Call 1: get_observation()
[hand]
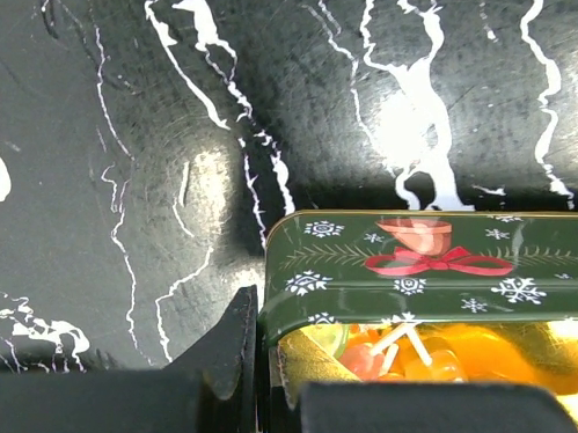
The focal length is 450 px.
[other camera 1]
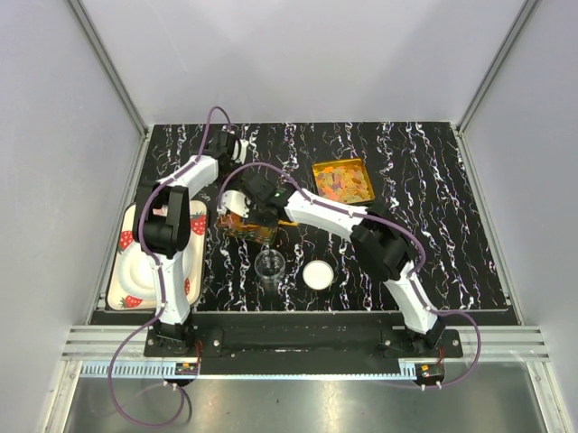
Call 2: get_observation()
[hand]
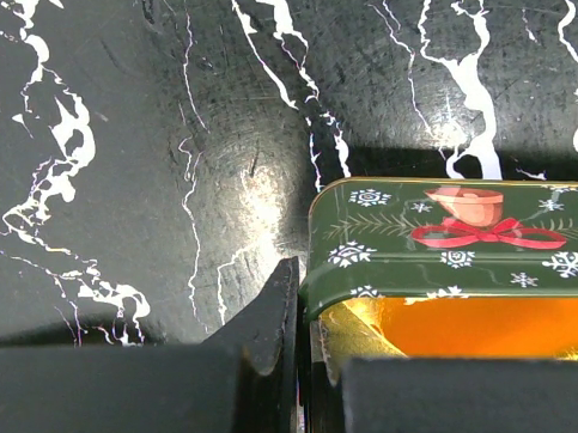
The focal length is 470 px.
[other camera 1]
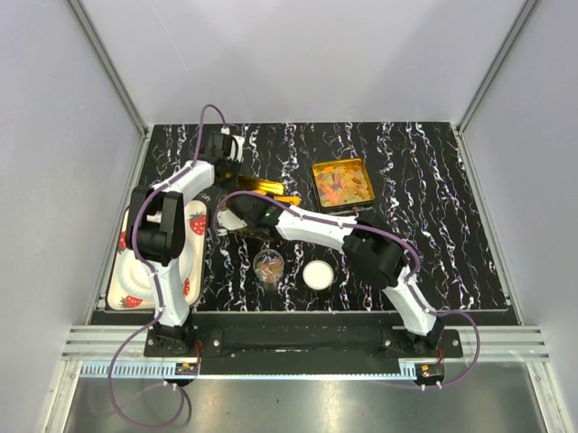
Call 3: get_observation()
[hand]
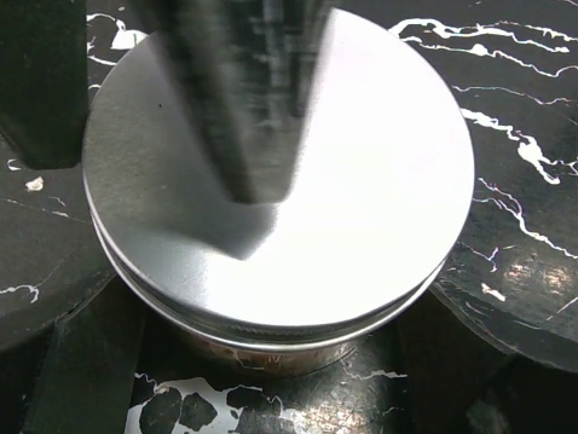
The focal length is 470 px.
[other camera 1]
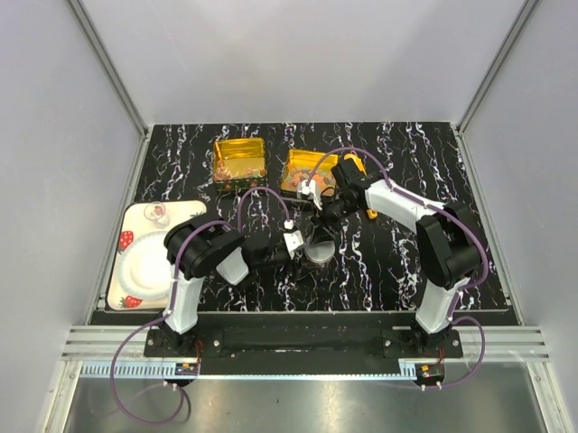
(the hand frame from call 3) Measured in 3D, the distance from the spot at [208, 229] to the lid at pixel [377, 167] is 3.6cm.
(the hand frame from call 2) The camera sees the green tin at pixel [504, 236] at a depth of 10.5cm.
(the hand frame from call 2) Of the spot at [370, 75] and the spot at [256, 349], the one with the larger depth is the spot at [370, 75].
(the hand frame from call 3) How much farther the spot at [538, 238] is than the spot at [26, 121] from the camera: 8.1cm.
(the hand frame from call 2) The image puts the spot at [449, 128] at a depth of 16.8cm.
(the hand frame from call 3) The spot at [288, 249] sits 8.8cm from the camera.
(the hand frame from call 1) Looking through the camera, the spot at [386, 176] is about 15.6cm away.
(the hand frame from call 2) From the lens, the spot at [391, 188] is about 13.1cm away.
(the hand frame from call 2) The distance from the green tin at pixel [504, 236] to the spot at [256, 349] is 6.3cm.
